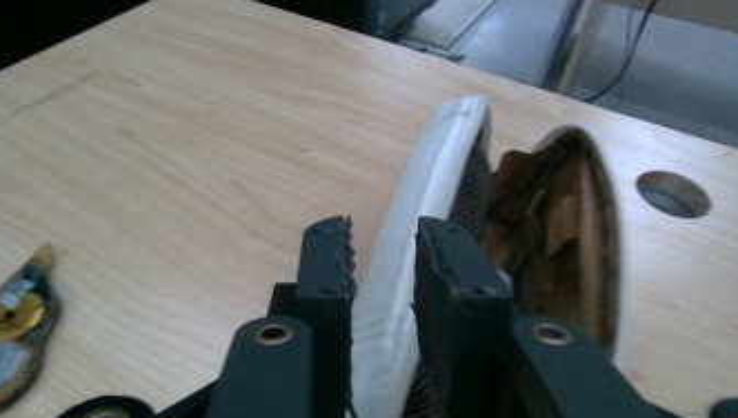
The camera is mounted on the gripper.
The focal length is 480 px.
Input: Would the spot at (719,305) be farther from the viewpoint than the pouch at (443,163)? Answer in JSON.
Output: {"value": true}
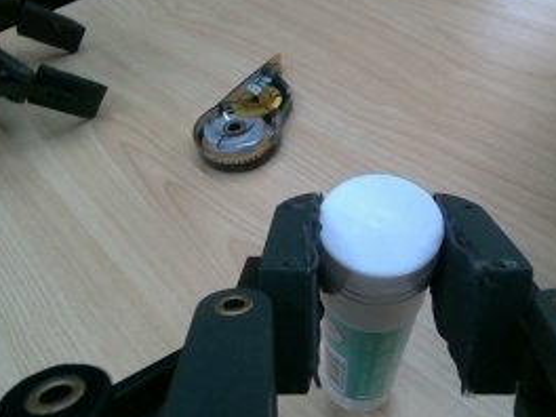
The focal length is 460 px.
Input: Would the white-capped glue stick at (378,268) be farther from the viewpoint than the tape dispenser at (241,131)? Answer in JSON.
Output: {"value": false}
